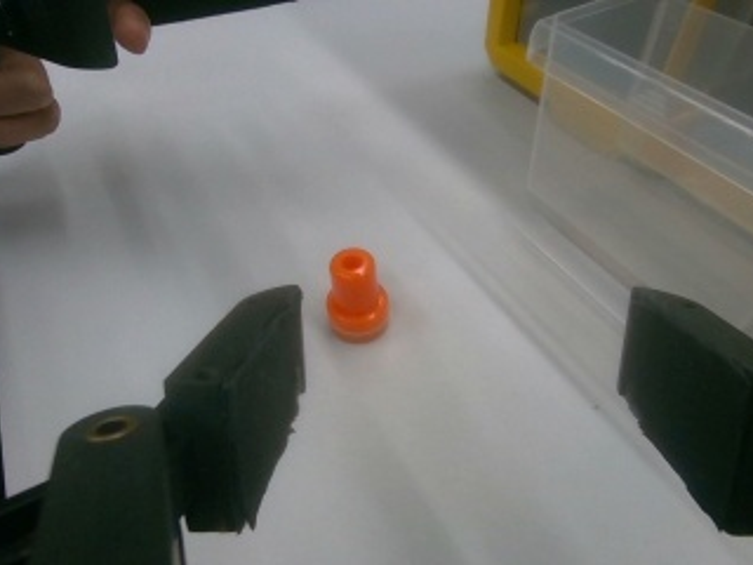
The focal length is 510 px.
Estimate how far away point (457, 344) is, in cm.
21.6
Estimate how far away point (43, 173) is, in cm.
29.0
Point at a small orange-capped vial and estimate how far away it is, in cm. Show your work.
Pixel: (358, 297)
Edge pixels: (358, 248), (358, 340)
Span in the image = 340 - 248 = 92 px
Physical span ~ 3.8 cm
Depth = focal length * physical span / span in the image = 510 * 3.8 / 92 = 21.1 cm
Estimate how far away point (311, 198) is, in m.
0.28
